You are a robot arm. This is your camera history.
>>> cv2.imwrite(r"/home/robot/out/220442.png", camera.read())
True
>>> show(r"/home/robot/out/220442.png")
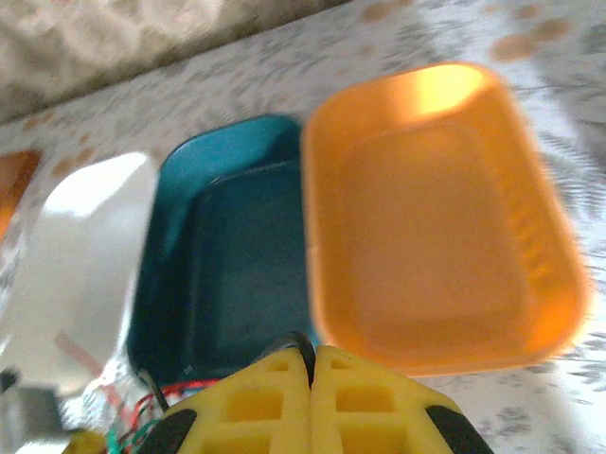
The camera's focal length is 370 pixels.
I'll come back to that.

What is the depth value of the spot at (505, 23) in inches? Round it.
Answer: It's roughly 15 inches from the lens.
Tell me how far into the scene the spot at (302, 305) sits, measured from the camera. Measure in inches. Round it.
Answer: Looks like 13 inches.
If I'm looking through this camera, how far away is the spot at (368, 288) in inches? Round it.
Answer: It's about 12 inches away.
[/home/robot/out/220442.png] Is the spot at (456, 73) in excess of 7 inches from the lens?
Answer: Yes.
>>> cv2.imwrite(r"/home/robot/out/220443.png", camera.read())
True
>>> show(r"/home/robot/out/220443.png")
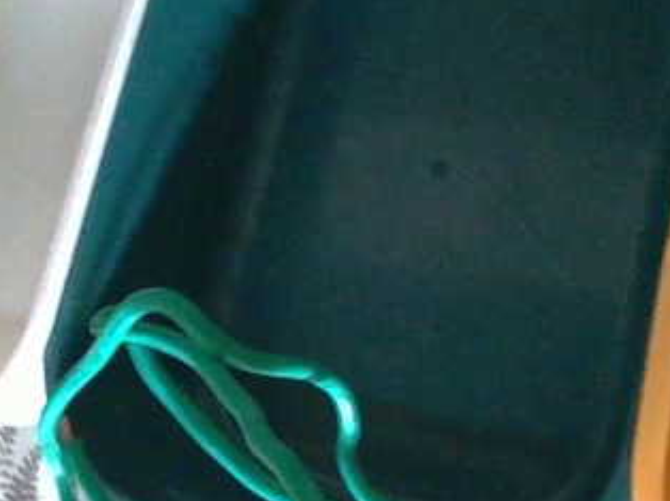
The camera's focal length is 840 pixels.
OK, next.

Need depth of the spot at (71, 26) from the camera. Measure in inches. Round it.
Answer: 14 inches from the camera.
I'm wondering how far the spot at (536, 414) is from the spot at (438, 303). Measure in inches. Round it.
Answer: Close to 2 inches.
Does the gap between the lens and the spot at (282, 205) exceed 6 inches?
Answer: Yes.
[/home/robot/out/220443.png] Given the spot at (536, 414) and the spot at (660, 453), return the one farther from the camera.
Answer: Looks like the spot at (536, 414).
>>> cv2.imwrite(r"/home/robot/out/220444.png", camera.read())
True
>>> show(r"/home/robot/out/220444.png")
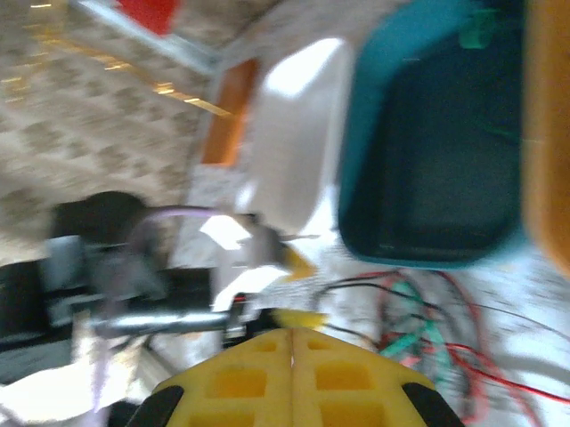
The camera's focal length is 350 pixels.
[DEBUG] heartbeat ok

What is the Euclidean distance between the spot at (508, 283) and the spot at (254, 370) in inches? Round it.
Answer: It comes to 10 inches.
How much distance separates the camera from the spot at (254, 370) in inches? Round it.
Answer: About 3 inches.
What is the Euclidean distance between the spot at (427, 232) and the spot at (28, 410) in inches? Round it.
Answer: Roughly 32 inches in a straight line.
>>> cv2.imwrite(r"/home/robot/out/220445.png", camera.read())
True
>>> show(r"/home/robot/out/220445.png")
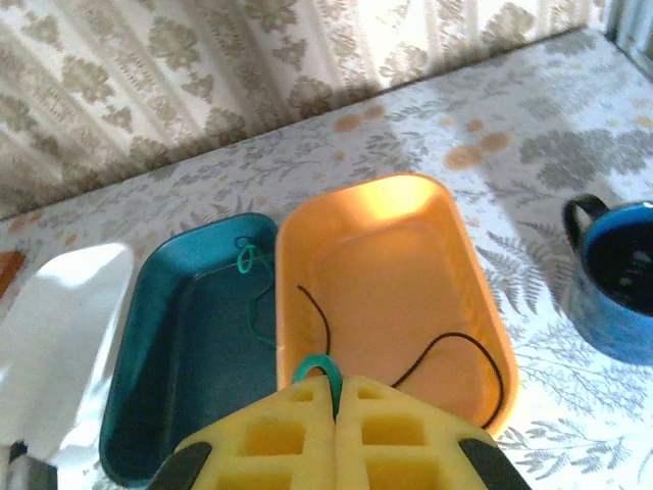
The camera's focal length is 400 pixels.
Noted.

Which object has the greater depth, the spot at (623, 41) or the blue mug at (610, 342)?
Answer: That's the spot at (623, 41).
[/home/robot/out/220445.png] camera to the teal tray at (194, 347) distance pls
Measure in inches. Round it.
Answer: 16 inches, roughly.
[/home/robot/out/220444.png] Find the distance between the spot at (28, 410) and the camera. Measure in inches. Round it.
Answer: It's 26 inches away.
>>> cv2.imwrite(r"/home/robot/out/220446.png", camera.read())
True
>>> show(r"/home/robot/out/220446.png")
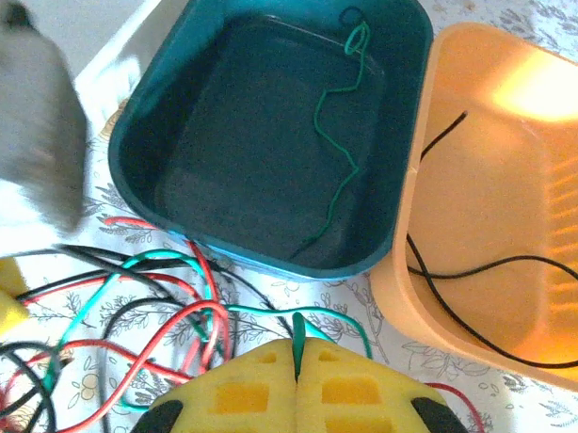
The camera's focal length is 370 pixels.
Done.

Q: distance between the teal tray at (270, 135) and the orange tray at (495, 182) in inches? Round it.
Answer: 8 inches
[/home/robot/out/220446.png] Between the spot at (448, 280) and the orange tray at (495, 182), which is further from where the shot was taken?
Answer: The farther one is the orange tray at (495, 182).
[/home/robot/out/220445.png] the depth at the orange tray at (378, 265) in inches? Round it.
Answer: The orange tray at (378, 265) sits about 16 inches away.
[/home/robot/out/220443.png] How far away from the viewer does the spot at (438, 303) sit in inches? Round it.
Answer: It's 10 inches away.
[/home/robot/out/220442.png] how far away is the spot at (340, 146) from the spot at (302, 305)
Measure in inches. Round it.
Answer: Around 6 inches, point to point.
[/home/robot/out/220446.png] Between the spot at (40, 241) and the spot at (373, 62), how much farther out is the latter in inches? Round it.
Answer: 10 inches more distance.
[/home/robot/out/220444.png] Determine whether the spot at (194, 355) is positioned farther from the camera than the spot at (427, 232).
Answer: Yes.
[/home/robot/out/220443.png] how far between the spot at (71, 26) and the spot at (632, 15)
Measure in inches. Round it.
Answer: 9 inches
